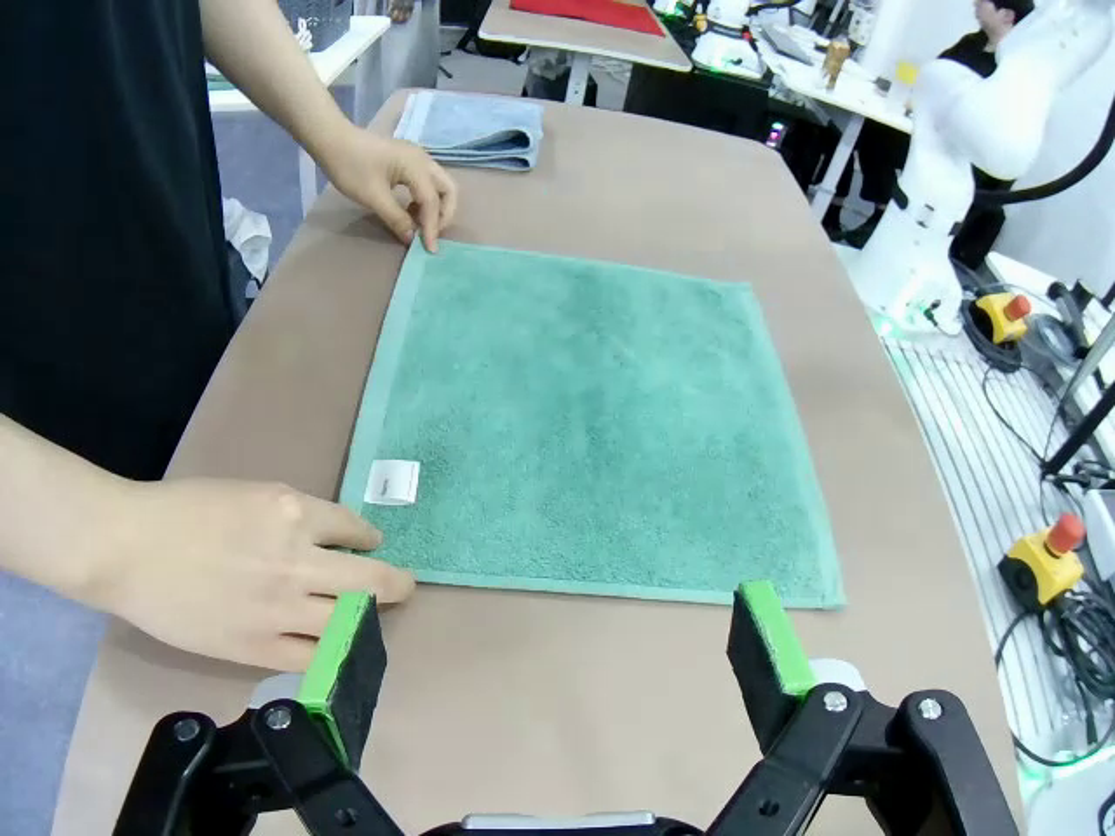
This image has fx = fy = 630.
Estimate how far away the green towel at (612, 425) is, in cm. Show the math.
Physical size ≈ 34.2 cm
Endpoints: (361, 405), (806, 442)
Size in pixels = √((806 - 361)² + (442 - 405)²) = 447 px
Distance from the camera = focal length × physical size / size in pixels = 630 × 34.2 / 447 = 48.2 cm
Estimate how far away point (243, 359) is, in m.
0.448
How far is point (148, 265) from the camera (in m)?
0.362
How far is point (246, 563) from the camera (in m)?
0.250
